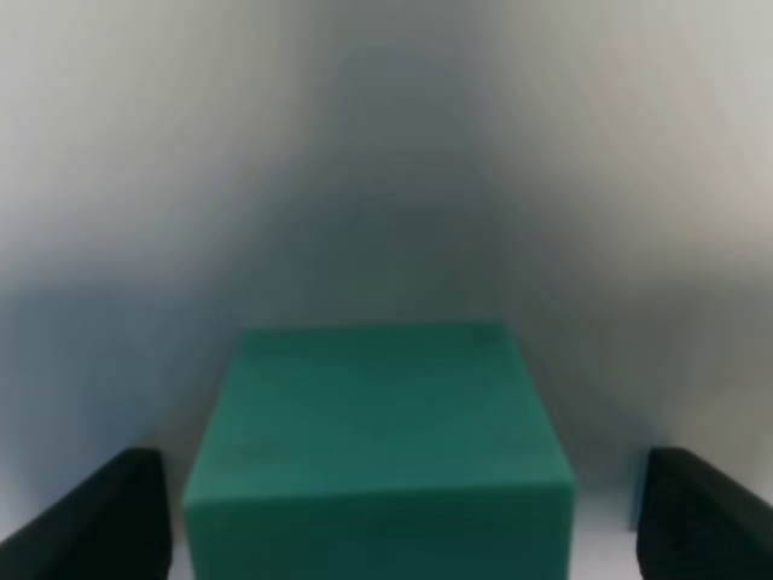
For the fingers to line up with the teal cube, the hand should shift 0.4 centimetres to the left.
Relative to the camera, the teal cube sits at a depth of 8.3 centimetres.
